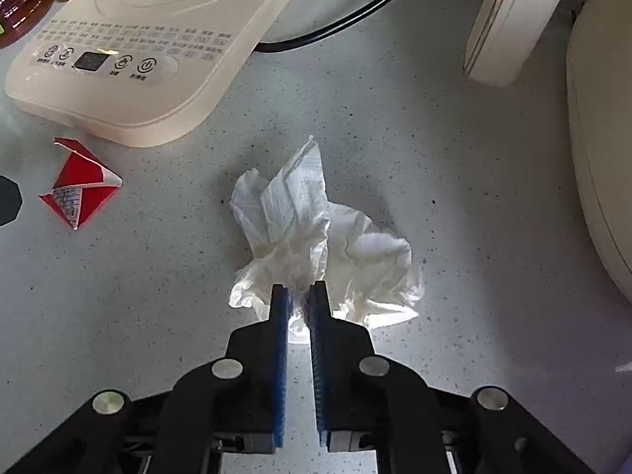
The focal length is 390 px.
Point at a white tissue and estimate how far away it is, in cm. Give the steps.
Location: (302, 238)
Endpoints: (236, 182), (369, 329)
Size in pixels = sqrt((369 - 236)^2 + (329 - 182)^2) = 198 px
Physical size ≈ 7.7 cm
Distance from the camera = focal length * physical size / size in pixels = 390 * 7.7 / 198 = 15.2 cm
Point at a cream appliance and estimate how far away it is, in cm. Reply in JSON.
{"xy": [145, 50], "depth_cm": 18.6}
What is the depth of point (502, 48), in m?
0.139
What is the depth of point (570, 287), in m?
0.134
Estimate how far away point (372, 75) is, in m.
0.197
